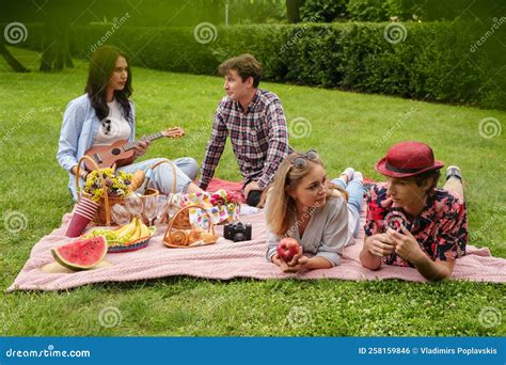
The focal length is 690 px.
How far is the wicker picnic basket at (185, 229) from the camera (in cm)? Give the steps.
Opposite edges: (163, 237), (218, 237)
Actual span ~ 36.8 cm
Span in the image = 218 - 163 = 55 px
Distance from the camera = focal length * actual span / span in the image = 690 * 36.8 / 55 = 461.7 cm
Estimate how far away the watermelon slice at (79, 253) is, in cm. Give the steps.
Opposite edges: (54, 258), (107, 242)
Actual span ~ 32.9 cm
Span in the image = sqrt((107 - 54)**2 + (258 - 242)**2) = 55 px
Distance from the camera = focal length * actual span / span in the image = 690 * 32.9 / 55 = 412.7 cm
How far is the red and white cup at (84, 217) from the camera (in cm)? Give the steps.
Opposite edges: (89, 198), (71, 237)
Actual span ~ 30.1 cm
Span in the image = sqrt((89 - 71)**2 + (237 - 198)**2) = 43 px
Distance from the camera = focal length * actual span / span in the image = 690 * 30.1 / 43 = 483.0 cm
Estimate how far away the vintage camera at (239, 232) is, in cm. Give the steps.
Opposite edges: (223, 232), (251, 232)
Actual span ~ 19.5 cm
Span in the image = 251 - 223 = 28 px
Distance from the camera = focal length * actual span / span in the image = 690 * 19.5 / 28 = 480.5 cm
